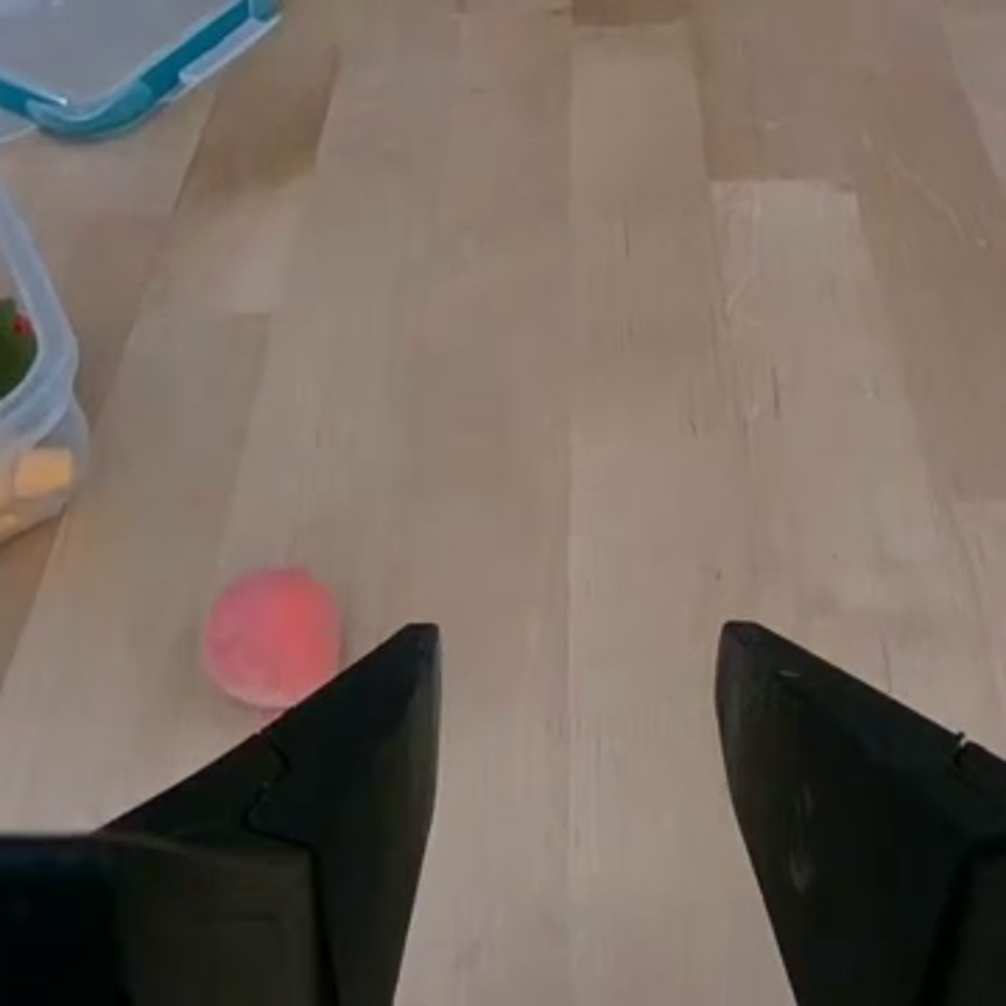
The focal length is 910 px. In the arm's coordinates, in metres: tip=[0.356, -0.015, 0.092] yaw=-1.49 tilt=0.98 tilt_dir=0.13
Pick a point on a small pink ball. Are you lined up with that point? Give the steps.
Small pink ball: pixel (275, 616)
Where the gripper would land if lowered straight down: (586, 881)
Error right in the image ≈ -0.067 m
Error up in the image ≈ 0.053 m
Image right, in the arm's axes = (cos(yaw), sin(yaw)) = (cos(-1.49), sin(-1.49)) = (0.081, -0.997)
Image up, in the arm's axes = (-sin(yaw), cos(yaw)) = (0.997, 0.081)
Move = error right × image right + error up × image up = -0.067 × (0.081, -0.997) + 0.053 × (0.997, 0.081) = (0.047, 0.071) m
Target = tip + move = (0.356, -0.015) + (0.047, 0.071) = (0.403, 0.056) m
Length of the move = √(0.047² + 0.071²) = 0.085 m
Lined up (within 0.02 m)? 0.085 ≥ 0.02, so no
